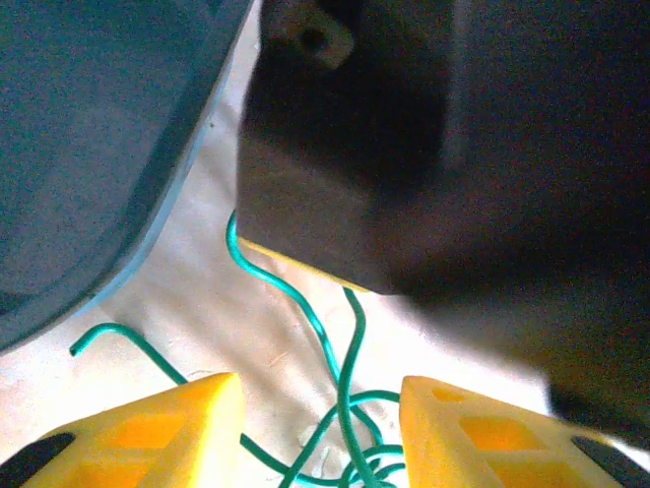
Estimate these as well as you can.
> From this vantage point, how far off is point (x=23, y=307)?
The camera is 6.8 cm from point (x=23, y=307).
> Depth reading at point (x=215, y=328)?
About 13.6 cm from the camera.
> Estimate how far from the lens point (x=180, y=314) is.
Approximately 13.5 cm.
> Depth estimate for point (x=258, y=350), please.
Estimated at 13.8 cm.
> the depth at point (x=503, y=432)?
The depth is 7.2 cm.
> Along the viewing direction, how far away is point (x=27, y=205)?
12.7 cm from the camera.
> Distance of point (x=115, y=352) from camera < 5.7 cm? Answer yes or no.
no
